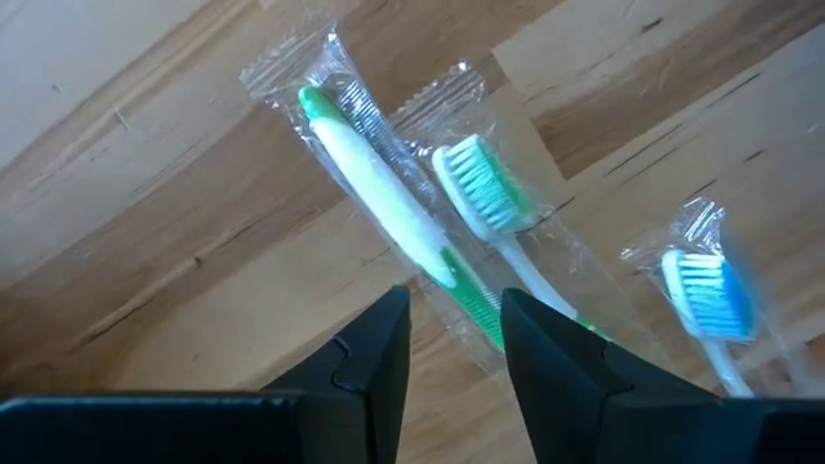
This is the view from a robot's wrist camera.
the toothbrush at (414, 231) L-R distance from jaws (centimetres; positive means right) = -1.0
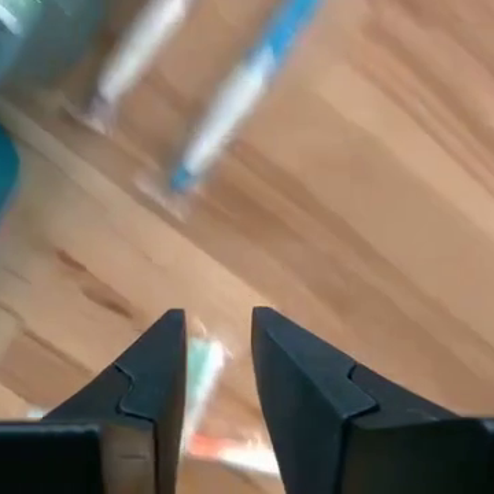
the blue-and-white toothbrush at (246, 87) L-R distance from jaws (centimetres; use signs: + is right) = 1.6
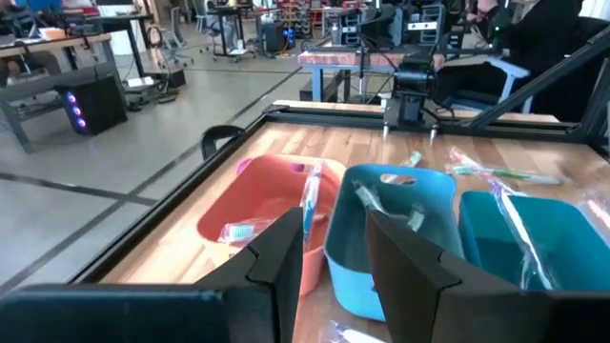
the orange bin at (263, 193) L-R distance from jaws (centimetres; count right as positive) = -7.9
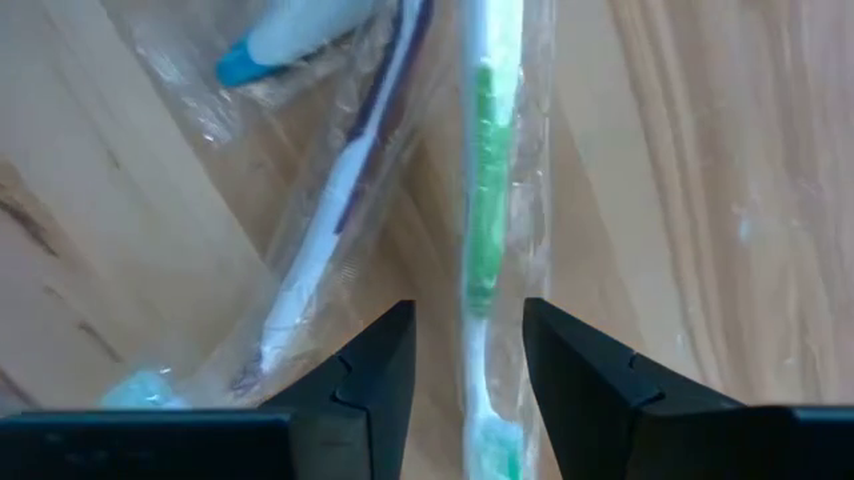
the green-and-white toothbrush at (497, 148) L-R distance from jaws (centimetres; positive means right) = 0.4
